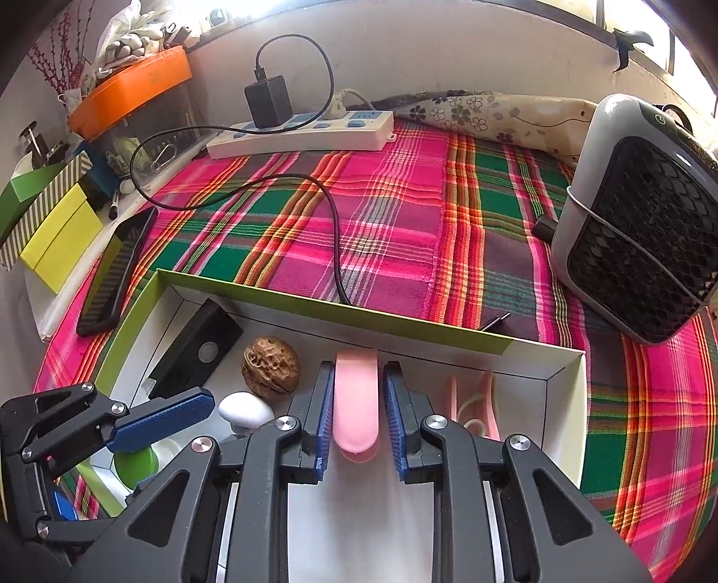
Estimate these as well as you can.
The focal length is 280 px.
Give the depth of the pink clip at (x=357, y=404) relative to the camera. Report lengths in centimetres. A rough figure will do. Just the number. 10
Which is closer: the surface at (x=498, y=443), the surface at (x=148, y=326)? surface at (x=498, y=443)
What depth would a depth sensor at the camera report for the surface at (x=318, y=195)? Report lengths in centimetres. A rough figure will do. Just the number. 22
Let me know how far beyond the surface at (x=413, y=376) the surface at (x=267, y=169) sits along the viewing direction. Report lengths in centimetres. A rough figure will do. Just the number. 14
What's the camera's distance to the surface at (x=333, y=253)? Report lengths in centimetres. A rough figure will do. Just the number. 18
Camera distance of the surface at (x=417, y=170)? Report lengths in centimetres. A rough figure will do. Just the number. 23
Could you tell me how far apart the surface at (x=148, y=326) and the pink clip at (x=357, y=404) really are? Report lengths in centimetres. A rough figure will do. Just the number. 15
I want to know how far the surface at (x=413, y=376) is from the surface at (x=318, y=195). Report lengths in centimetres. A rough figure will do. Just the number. 17
